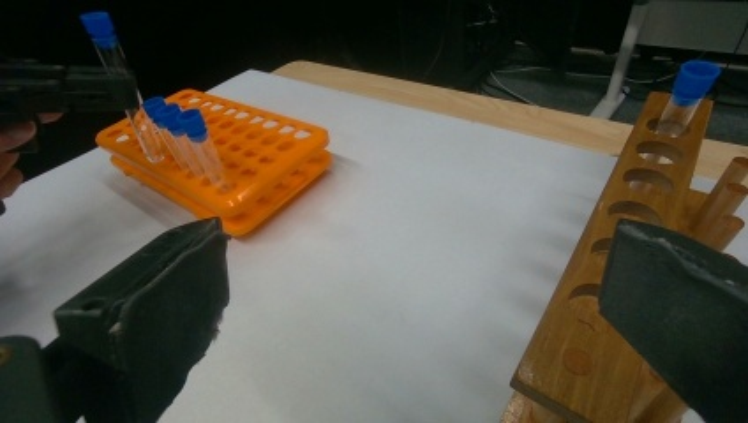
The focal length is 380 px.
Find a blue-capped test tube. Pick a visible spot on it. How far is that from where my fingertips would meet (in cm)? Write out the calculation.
Where the fingertips would meet: at (403, 240), depth ≈ 11.2 cm
Blue-capped test tube: at (191, 118), depth ≈ 25.4 cm
Forward = object depth - fingertip depth = 25.4 - 11.2 = 14.2 cm
Right of the fingertips ≈ -13.0 cm
Down from the fingertips ≈ -7.1 cm
Distance = sqrt(forward^2 + right^2 + down^2) = sqrt(14.2^2 + (-13.0)^2 + (-7.1)^2) = 20.5 cm
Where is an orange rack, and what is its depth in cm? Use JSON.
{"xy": [274, 154], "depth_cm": 33.4}
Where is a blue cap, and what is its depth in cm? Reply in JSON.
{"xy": [699, 71], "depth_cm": 20.1}
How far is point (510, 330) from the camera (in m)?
0.238
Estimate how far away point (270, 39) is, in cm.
138.6
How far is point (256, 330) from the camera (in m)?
0.261
